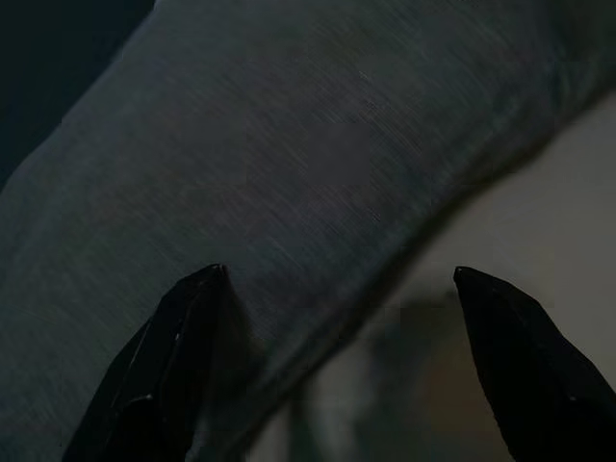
> Which is closest to the camera between the point at (181, 367) and the point at (250, 59)?
point at (181, 367)
> How far does the point at (201, 243) lie from the point of view of this shot? Answer in cm. Leave out the unit.
11.1
> Which is more close to camera, the point at (533, 139) or the point at (182, 147)?
point at (182, 147)
> What's the z-distance of the point at (134, 216) from the camera? Answer in cm. Leave out the unit.
11.4
> What's the distance from my viewpoint to the point at (353, 174)? Answer in cm. Leave out the unit.
10.6
